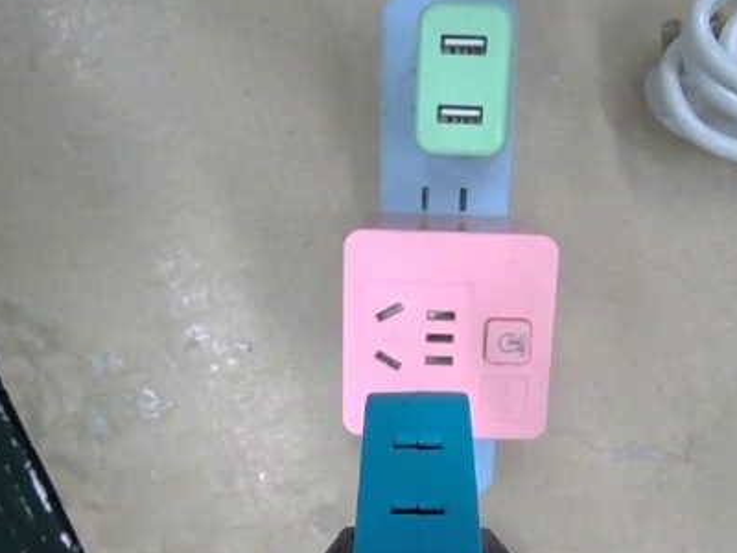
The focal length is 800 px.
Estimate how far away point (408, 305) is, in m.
0.22
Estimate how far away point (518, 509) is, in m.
0.34
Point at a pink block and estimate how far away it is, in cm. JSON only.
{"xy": [452, 292], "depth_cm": 22.0}
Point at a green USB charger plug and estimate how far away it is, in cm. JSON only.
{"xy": [467, 26], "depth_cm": 21.3}
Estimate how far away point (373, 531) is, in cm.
10.6
